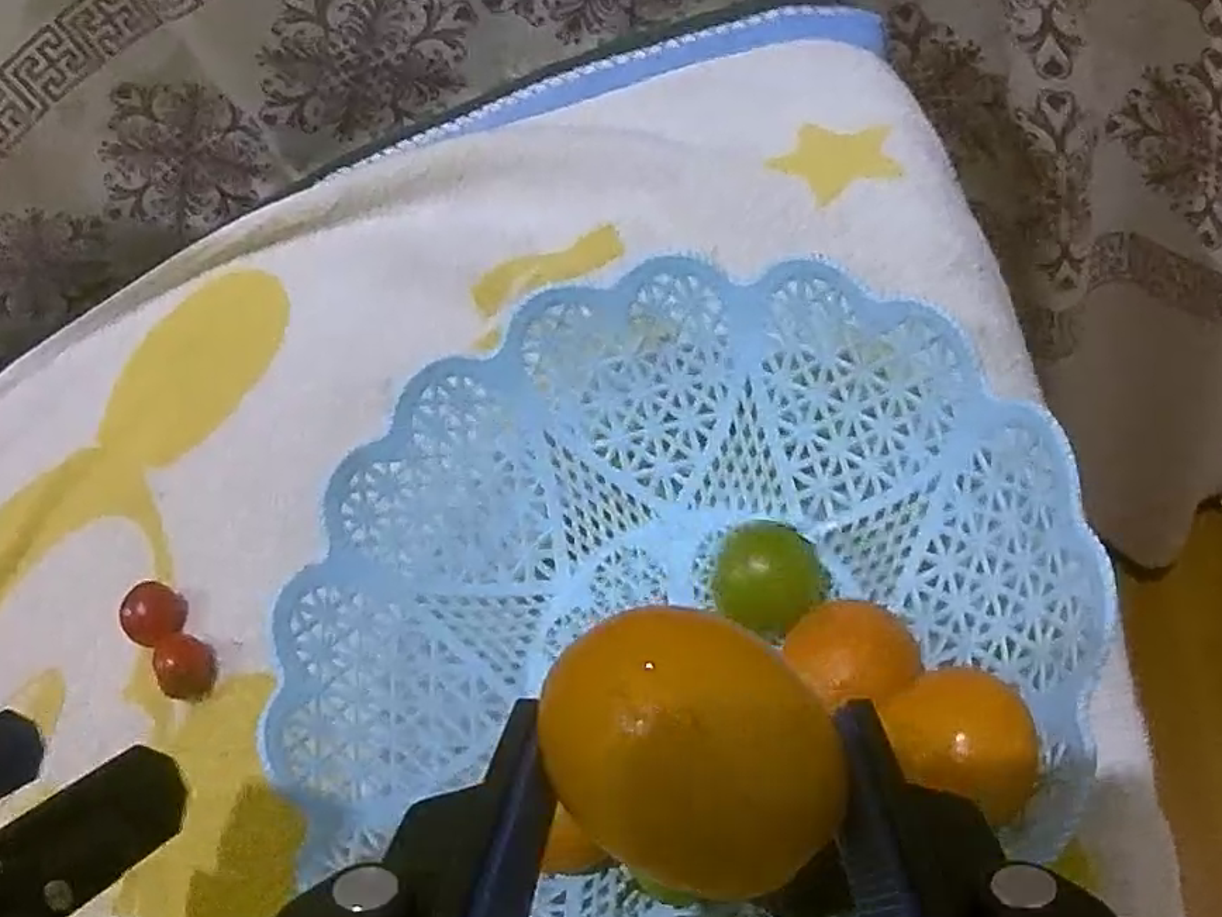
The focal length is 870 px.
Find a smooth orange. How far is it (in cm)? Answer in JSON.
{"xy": [683, 740], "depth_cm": 10.0}
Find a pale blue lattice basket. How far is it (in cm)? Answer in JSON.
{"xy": [566, 479], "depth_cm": 27.0}
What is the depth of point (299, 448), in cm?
34.8
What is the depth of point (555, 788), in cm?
10.5
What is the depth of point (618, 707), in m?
0.102
